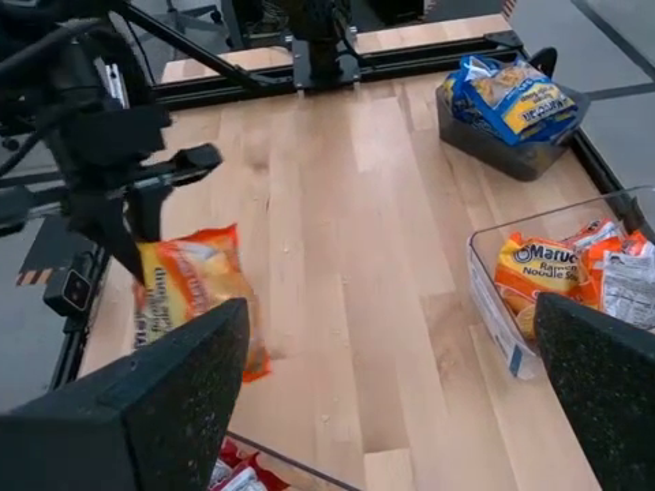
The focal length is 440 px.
I'd like the distance from the camera to the orange-packet bin at (599,273). In centimetres, please. Tell me briefly.
39.6 centimetres or so.
The orange packet at (194,295) or the blue-and-yellow bin at (515,111): which one is nearer the camera? Answer in a sentence.
The orange packet is nearer.
How far does the point at (584,191) lie from the point of view of this shot? In centimetres, please. Tell me briefly.
61.7 centimetres or so.
How do the point at (393,461) and the counter at (352,246) compare, which is closer to the camera? Answer in a sentence.
Pretty sure it's the point at (393,461).
How far is the point at (246,227) from where the picture was taken? In centimetres, please. Tell me briefly.
Depth: 65.9 centimetres.
